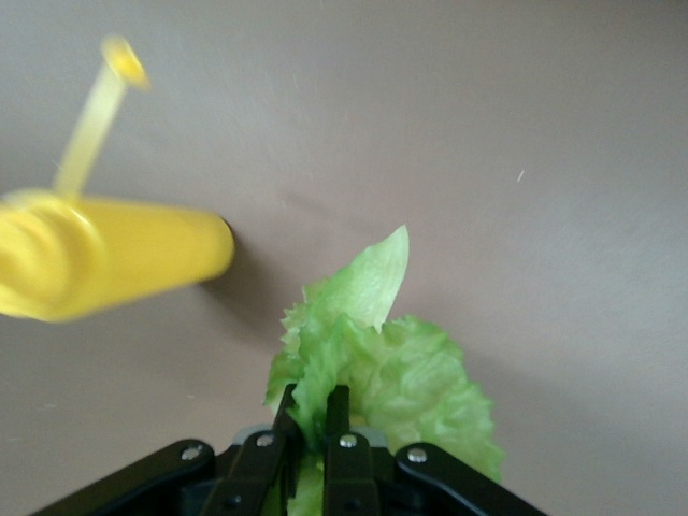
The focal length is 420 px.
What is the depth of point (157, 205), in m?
0.288
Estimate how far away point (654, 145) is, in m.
0.256
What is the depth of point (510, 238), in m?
0.268
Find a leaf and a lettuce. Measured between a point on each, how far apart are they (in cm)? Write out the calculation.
Leaf: pixel (375, 355), depth ~ 15.4 cm
Lettuce: pixel (403, 376), depth ~ 15.4 cm
Difference in the image plane ~ 1.3 cm
Depth difference = 15.4 - 15.4 = 0.0 cm
Straight-line distance = sqrt(difference in the image plane**2 + depth difference**2) = sqrt(1.3**2 + 0.0**2) = 1.3 cm
